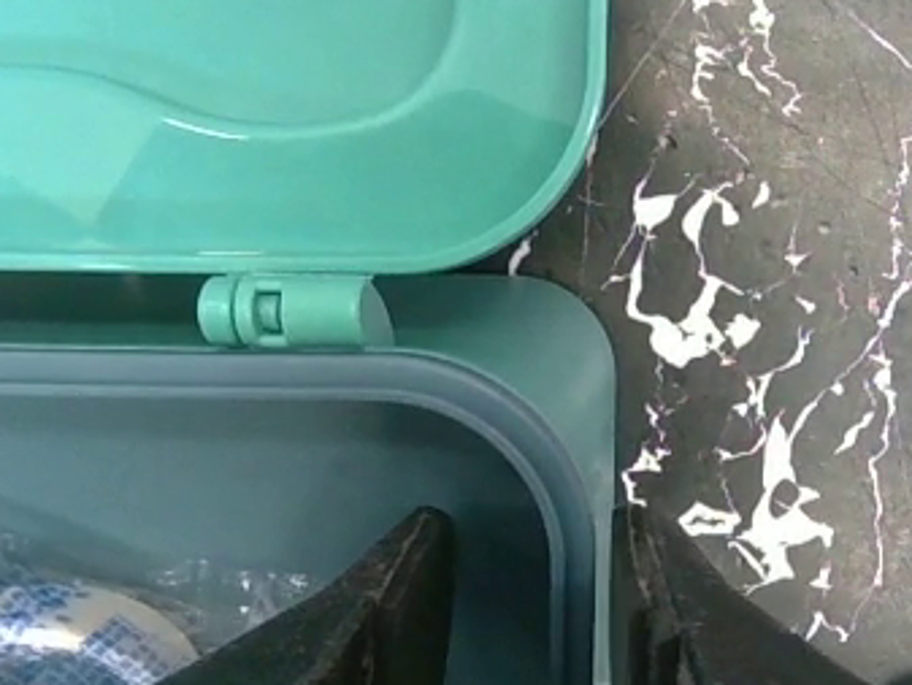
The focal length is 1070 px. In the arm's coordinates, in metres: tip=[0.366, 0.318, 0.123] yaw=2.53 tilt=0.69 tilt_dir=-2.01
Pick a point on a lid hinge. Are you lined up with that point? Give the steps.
Lid hinge: pixel (293, 312)
Spot straight below the gripper: (528, 525)
Error right in the picture: about -0.022 m
Error up in the picture: about 0.033 m
Picture right, in the arm's axes = (cos(yaw), sin(yaw)) = (cos(2.53), sin(2.53)) = (-0.819, 0.574)
Picture up, in the arm's axes = (-sin(yaw), cos(yaw)) = (-0.574, -0.819)
Move = error right * picture right + error up * picture up = -0.022 * (-0.819, 0.574) + 0.033 * (-0.574, -0.819) = (-0.001, -0.040) m
Target = tip + move = (0.366, 0.318) + (-0.001, -0.040) = (0.365, 0.278) m
Distance to move = sqrt((-0.001)^2 + (-0.040)^2) = 0.040 m
Lined up (within 0.02 m)? 0.040 >= 0.02, so no
